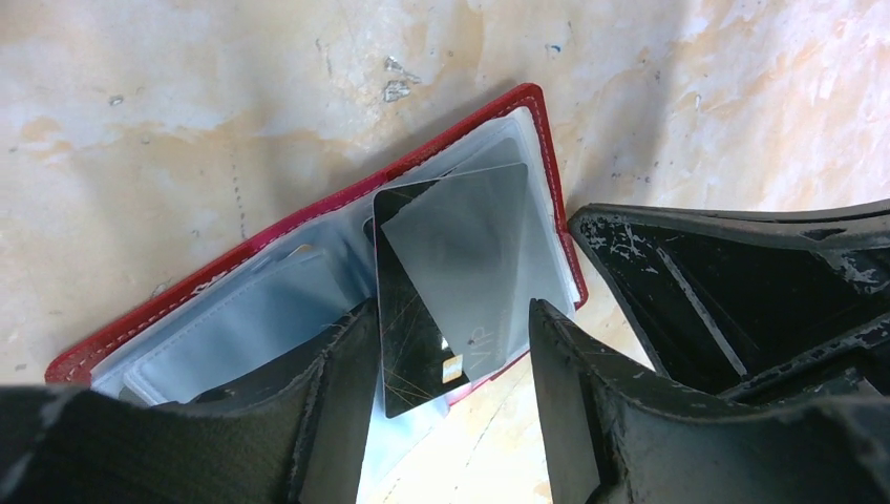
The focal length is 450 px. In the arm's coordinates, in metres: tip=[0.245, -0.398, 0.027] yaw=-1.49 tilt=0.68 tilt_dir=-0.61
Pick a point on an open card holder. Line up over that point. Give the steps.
Open card holder: pixel (241, 316)
Where the gripper would land: (450, 308)
Offset right in the picture ≈ -0.061 m
Offset up in the picture ≈ 0.011 m
Picture right, in the arm's axes = (cos(yaw), sin(yaw)) = (cos(-1.49), sin(-1.49)) = (0.081, -0.997)
Picture up, in the arm's axes = (-sin(yaw), cos(yaw)) = (0.997, 0.081)
Move = offset right * picture right + offset up * picture up = -0.061 * (0.081, -0.997) + 0.011 * (0.997, 0.081) = (0.006, 0.062) m
New position = tip + move = (0.245, -0.398) + (0.006, 0.062) = (0.251, -0.336) m
Length of the move = sqrt(0.006^2 + 0.062^2) = 0.062 m
Lined up to begin with (within 0.02 m)? 0.062 >= 0.02, so no
